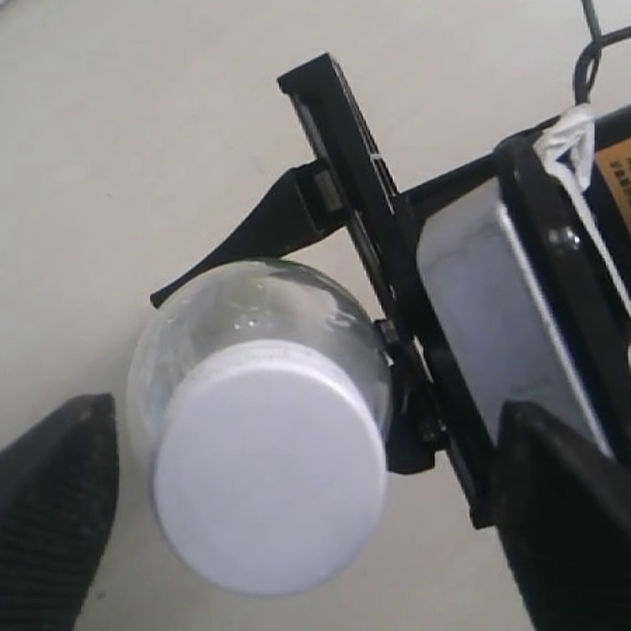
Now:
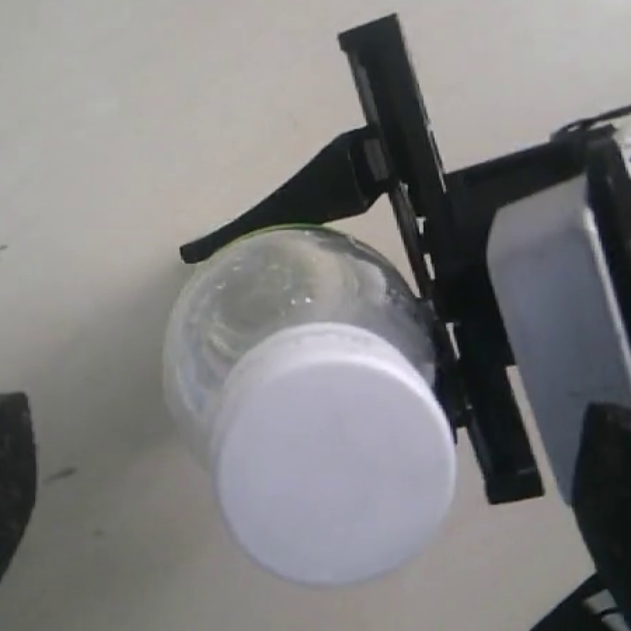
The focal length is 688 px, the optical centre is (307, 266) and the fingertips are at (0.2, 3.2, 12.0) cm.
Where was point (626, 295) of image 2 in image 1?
[550, 285]
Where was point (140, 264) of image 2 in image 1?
[117, 321]
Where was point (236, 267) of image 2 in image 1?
[185, 300]
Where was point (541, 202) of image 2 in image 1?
[462, 205]
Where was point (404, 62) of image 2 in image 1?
[342, 96]
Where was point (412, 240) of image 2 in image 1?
[375, 269]
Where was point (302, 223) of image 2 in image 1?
[259, 257]
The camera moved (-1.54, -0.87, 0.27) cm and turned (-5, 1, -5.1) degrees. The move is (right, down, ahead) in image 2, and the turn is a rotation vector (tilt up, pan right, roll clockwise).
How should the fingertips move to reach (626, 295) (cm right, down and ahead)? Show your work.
Same point in image 1: (550, 285)
Lens distortion: small
Without the rotation = (550, 285) rotated by (5, -1, 5.1) degrees = (537, 246)
Parallax in x = 537 - 626 = -89 px
Pixels from centre = 537 - 307 = 230 px
Depth = (focal length * move right - pixels from centre * move ahead) / parallax = (688 * (-1.54) - 230 * 0.27) / (-89) = (-1059.52 - 62.1) / (-89) = -1121.62 / (-89) = 12.6 cm
Right of the camera = (x - centre x) * depth / focal length = (626 - 307) * 12.6 / 688 = 5.8 cm
Down from the camera = (y - centre y) * depth / focal length = (295 - 266) * 12.6 / 688 = 0.5 cm
Offset = (right, down, depth) - fingertips = (5.8, 0.5, 12.6) - (0.2, 3.2, 12.0) = (5.6, -2.7, 0.6) cm
Would the fingertips close on that exact spot? no
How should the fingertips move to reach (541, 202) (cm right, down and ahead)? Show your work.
Same point in image 1: (462, 205)
Lens distortion: small
Without the rotation = (462, 205) rotated by (5, -1, 5.1) degrees = (459, 158)
Parallax in x = 459 - 541 = -82 px
Pixels from centre = 459 - 307 = 152 px
Depth = (focal length * move right - pixels from centre * move ahead) / parallax = (688 * (-1.54) - 152 * 0.27) / (-82) = (-1059.52 - 41.04) / (-82) = -1100.56 / (-82) = 13.4 cm
Right of the camera = (x - centre x) * depth / focal length = (541 - 307) * 13.4 / 688 = 4.6 cm
Down from the camera = (y - centre y) * depth / focal length = (202 - 266) * 13.4 / 688 = -1.2 cm
Offset = (right, down, depth) - fingertips = (4.6, -1.2, 13.4) - (0.2, 3.2, 12.0) = (4.4, -4.4, 1.4) cm
Would the fingertips close on that exact spot? no
